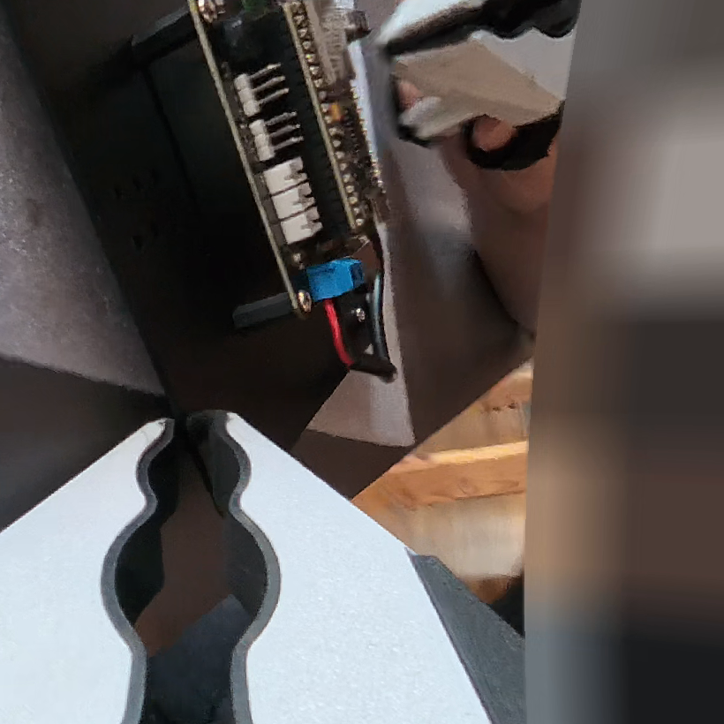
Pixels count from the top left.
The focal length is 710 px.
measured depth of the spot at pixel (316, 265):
174 mm.
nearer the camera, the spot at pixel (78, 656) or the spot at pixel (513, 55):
The spot at pixel (78, 656).
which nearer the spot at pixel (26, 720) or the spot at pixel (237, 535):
The spot at pixel (26, 720).
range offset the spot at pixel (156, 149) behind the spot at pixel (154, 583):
58 mm.
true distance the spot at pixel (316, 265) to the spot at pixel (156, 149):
44 mm.
